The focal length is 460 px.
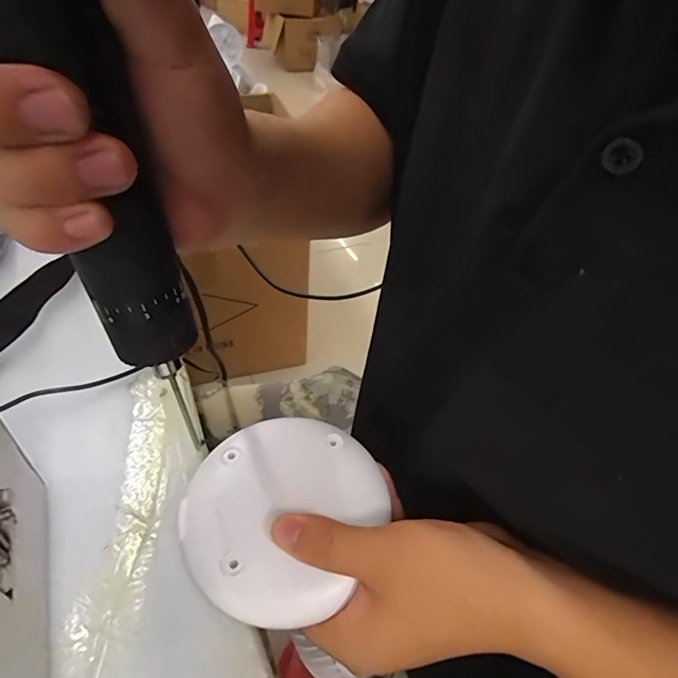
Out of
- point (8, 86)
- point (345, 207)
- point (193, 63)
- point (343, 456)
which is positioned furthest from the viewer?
point (345, 207)

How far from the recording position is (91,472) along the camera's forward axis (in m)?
0.267

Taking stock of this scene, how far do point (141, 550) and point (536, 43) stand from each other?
11.28 inches

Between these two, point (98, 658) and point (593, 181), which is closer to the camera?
point (593, 181)

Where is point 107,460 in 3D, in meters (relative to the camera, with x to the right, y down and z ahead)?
(-0.139, 0.073, 0.274)

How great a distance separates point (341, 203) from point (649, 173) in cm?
17.9

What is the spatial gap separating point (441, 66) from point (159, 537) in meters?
0.275

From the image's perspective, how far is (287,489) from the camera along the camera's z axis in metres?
0.242

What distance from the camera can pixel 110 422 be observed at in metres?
0.293

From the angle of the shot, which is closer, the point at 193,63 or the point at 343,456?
the point at 193,63

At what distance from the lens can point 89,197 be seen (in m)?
0.133

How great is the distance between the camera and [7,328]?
31.6 centimetres

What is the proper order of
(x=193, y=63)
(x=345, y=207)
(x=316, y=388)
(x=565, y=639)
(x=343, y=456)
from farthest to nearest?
1. (x=316, y=388)
2. (x=345, y=207)
3. (x=343, y=456)
4. (x=565, y=639)
5. (x=193, y=63)

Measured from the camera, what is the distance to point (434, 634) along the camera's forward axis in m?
0.198

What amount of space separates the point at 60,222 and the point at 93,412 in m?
0.197

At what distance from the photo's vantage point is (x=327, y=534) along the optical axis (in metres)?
0.210

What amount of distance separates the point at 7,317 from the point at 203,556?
22.6 cm

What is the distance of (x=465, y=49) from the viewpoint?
20.2 cm

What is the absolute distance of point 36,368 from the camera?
0.323 meters

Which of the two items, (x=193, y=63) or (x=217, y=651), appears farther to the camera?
(x=217, y=651)

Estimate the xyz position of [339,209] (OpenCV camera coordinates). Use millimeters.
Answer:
(0, -82, 288)

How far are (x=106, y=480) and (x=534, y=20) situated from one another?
304 millimetres

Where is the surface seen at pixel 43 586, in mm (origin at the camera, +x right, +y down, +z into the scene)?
(-139, 117, 215)
